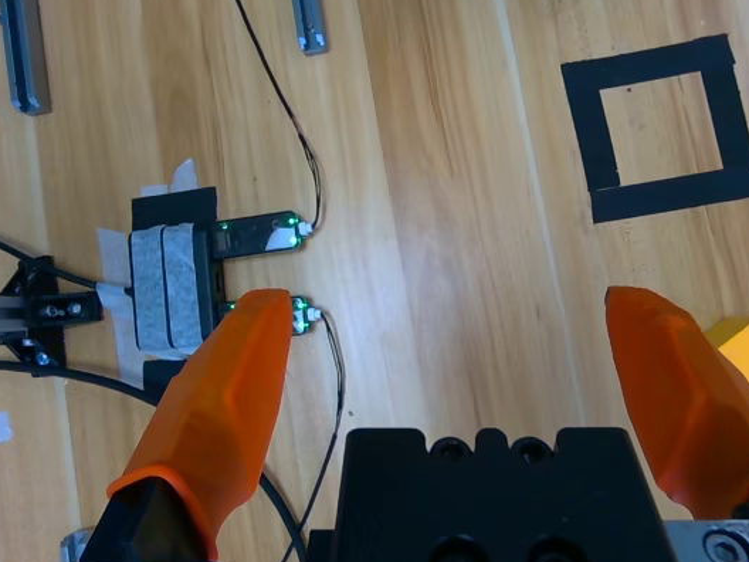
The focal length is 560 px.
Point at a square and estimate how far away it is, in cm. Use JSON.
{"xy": [707, 57], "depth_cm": 33.9}
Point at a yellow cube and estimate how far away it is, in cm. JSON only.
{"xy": [745, 341], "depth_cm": 28.9}
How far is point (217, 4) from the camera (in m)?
0.360
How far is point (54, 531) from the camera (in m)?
0.343
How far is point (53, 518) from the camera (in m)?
0.344
